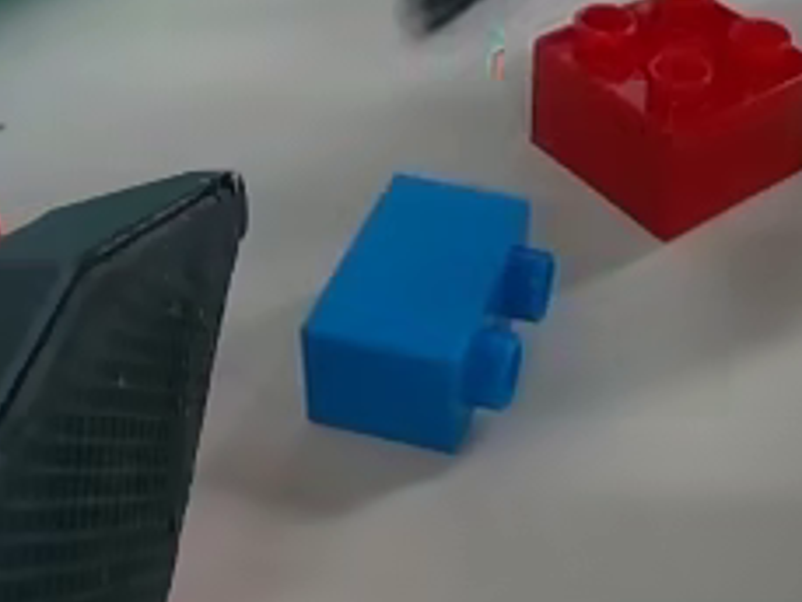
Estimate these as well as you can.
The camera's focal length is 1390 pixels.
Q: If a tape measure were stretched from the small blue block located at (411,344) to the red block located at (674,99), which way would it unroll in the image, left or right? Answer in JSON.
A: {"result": "right"}
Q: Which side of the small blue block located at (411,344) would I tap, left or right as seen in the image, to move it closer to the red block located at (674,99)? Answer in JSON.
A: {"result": "left"}
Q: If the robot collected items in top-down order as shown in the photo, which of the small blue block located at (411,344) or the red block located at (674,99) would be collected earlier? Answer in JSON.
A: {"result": "the red block"}
